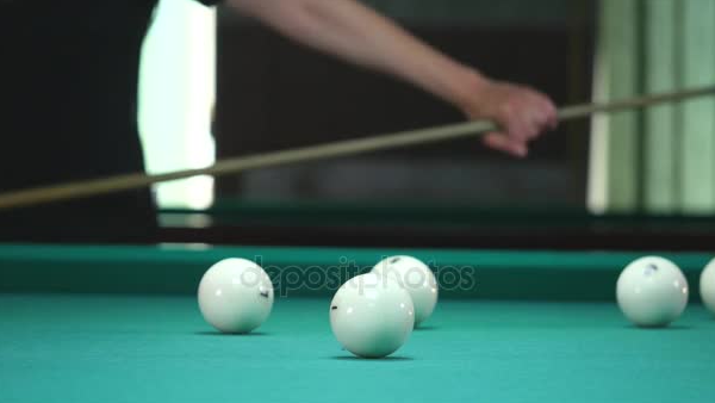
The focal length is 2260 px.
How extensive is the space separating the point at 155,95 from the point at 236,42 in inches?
36.1

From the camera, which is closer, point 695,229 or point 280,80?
point 695,229

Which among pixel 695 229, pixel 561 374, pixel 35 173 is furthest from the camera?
pixel 695 229

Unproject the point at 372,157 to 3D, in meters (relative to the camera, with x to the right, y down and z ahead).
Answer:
(0.12, -0.36, 18.73)

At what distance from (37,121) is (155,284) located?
30.3 inches

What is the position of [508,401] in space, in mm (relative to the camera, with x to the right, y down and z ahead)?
(224, 296, 3356)

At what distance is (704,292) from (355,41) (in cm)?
117

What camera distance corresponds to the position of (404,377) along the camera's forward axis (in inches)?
153

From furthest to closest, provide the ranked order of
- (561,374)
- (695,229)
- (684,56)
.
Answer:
(684,56) → (695,229) → (561,374)

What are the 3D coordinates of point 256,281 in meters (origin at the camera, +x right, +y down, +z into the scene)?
(-0.23, 0.19, 5.21)

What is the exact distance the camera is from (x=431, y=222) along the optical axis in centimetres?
1401

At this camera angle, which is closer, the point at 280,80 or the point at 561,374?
the point at 561,374

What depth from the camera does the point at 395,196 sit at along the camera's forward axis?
1877cm

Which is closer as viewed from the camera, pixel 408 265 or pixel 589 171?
pixel 408 265

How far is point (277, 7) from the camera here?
629 cm

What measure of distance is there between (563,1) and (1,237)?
37.4ft

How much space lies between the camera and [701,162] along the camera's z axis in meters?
17.2

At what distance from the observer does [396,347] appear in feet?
14.7

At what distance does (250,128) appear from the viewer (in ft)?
60.7

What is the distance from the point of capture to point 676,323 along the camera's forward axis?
231 inches

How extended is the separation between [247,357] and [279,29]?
81.2 inches

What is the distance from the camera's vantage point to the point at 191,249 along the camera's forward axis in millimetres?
7112

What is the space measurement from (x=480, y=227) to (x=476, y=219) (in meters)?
0.68
